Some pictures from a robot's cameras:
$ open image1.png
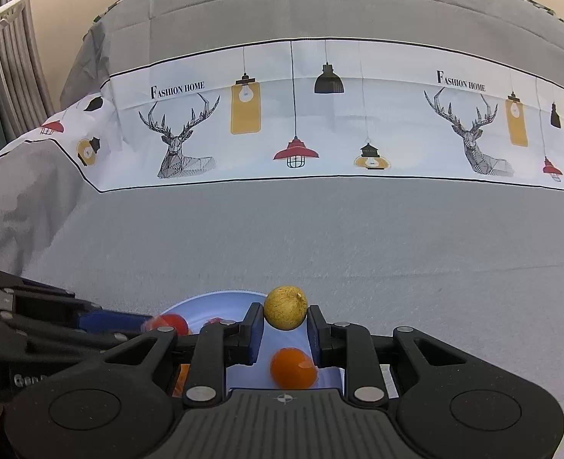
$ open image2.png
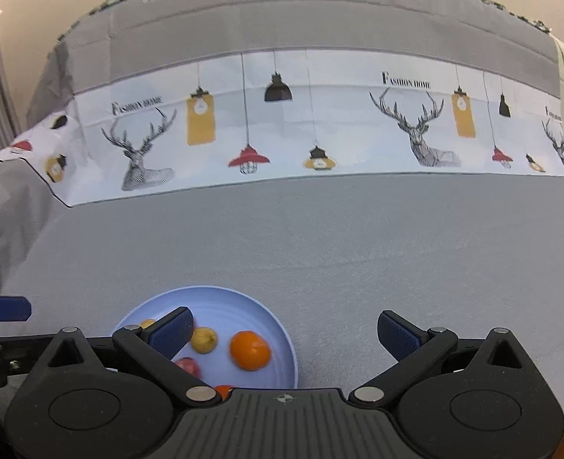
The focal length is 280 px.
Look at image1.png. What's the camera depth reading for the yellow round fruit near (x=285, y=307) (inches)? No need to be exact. 5 inches
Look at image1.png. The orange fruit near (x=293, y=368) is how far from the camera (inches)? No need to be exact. 8 inches
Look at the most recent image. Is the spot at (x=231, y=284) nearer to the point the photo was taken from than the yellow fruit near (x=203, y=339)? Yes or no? no
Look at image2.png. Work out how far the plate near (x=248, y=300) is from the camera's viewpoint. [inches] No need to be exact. 11 inches
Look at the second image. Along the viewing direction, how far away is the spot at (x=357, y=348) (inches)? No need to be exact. 10 inches
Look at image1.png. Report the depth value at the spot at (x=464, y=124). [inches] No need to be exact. 19 inches
